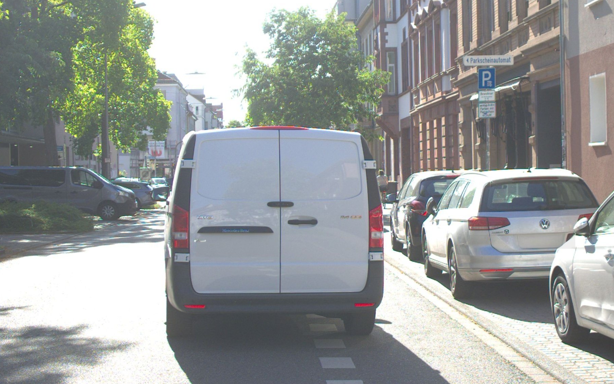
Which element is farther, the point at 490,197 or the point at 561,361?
the point at 490,197

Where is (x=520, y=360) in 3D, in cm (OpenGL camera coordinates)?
(176, -137, -959)

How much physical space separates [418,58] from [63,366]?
4498 centimetres

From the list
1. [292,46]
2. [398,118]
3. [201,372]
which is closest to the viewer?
[201,372]

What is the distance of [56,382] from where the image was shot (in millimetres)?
8444

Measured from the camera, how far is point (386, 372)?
9027mm

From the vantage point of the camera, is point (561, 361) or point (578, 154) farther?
point (578, 154)

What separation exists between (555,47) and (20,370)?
19997mm

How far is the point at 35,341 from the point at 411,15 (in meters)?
45.2

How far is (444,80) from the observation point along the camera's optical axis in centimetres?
4443

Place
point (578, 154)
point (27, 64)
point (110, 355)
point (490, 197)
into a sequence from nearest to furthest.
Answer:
1. point (110, 355)
2. point (490, 197)
3. point (578, 154)
4. point (27, 64)

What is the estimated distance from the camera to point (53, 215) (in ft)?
107

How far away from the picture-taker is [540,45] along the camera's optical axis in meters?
28.6

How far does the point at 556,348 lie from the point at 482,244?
3003 mm

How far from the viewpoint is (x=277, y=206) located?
31.2ft

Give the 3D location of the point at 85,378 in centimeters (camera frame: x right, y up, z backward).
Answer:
(-164, -137, -864)

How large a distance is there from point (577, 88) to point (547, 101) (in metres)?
3.20

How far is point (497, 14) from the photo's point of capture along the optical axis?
34.9m

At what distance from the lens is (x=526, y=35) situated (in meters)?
30.8

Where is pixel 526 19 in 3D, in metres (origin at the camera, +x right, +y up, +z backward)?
(5.78, 4.49, -30.57)

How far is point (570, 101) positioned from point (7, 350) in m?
20.7

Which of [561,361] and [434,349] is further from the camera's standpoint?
[434,349]

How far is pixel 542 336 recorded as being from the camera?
421 inches
